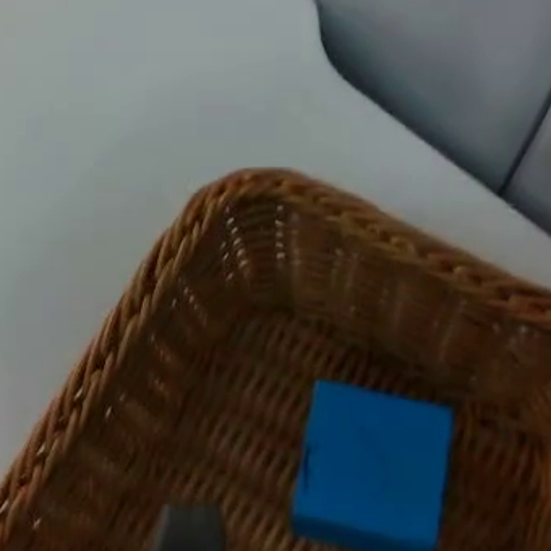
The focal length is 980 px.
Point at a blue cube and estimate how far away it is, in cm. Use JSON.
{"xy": [375, 464], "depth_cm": 34.4}
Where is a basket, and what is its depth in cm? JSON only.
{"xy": [281, 286], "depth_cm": 41.6}
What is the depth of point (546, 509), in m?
0.372
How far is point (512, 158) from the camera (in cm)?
46.1
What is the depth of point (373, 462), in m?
0.344
